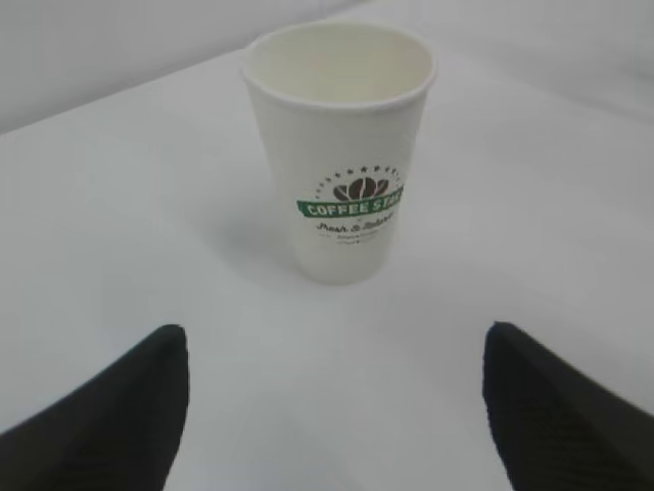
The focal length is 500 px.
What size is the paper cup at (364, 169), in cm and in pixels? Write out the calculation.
Physical size ≈ 12.5 cm
Endpoints: (326, 22), (387, 254)
Size in pixels = √((387 − 326)² + (254 − 22)²) = 240 px
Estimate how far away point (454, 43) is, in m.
0.523
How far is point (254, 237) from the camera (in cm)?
30.7
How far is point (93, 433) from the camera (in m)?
0.072
